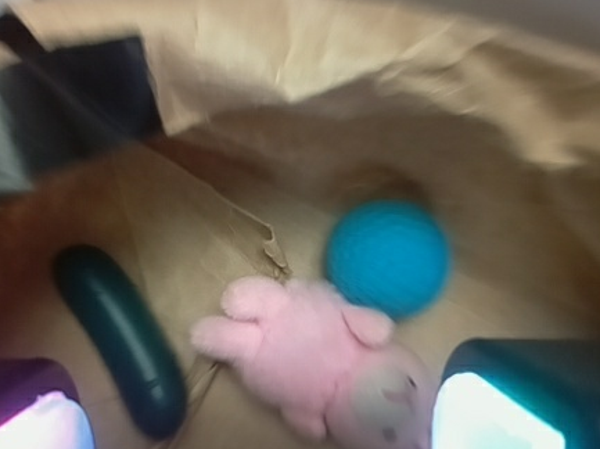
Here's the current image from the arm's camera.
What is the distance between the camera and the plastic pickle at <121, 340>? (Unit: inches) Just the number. 6.0
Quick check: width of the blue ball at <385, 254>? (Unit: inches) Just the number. 1.5
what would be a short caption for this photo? toys in a brown paper bag
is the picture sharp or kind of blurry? kind of blurry
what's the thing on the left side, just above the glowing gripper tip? it's a dark green, smooth, curved object shaped like a pickle or cucumber.
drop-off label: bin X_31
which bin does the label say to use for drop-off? bin X_31
